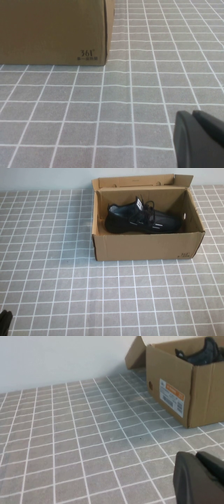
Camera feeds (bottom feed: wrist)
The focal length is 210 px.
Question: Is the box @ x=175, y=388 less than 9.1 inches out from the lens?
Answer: no

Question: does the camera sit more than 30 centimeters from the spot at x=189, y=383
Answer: yes

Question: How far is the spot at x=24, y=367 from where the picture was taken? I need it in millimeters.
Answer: 686 millimeters

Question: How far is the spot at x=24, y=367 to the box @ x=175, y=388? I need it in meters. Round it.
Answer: 0.49 meters

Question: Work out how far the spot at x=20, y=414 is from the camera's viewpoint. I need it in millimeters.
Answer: 595 millimeters

